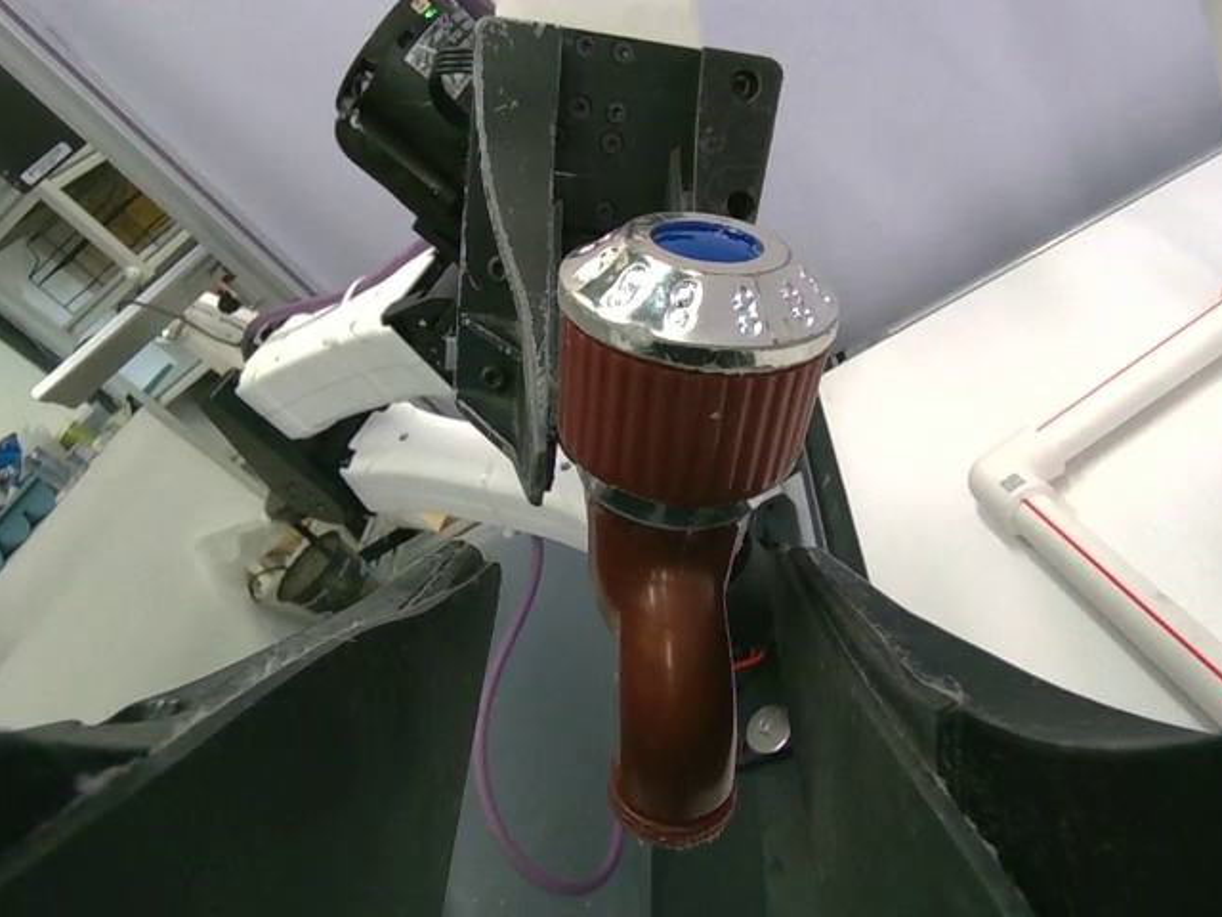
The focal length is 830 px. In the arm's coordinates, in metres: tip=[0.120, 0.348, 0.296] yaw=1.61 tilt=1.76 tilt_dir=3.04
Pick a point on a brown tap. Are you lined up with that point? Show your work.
Brown tap: at (701, 325)
Where the gripper would land if lowered straight down: below the picture
Error right in the picture ~ 0.040 m
Error up in the picture ~ -0.017 m, after correcting for the viewing angle (in raw pixels, the point is above the landing spot)
Picture right, in the arm's axes = (cos(yaw), sin(yaw)) = (cos(1.61), sin(1.61)) = (-0.039, 0.999)
Picture up, in the arm's axes = (-sin(yaw), cos(yaw)) = (-0.999, -0.039)
Move = error right * picture right + error up * picture up = 0.040 * (-0.039, 0.999) + (-0.017) * (-0.999, -0.039) = (0.015, 0.041) m
New position = tip + move = (0.120, 0.348) + (0.015, 0.041) = (0.135, 0.389) m
Distance to move = sqrt(0.015**2 + 0.041**2) = 0.044 m
Lined up (within 0.02 m)? 0.044 >= 0.02, so no
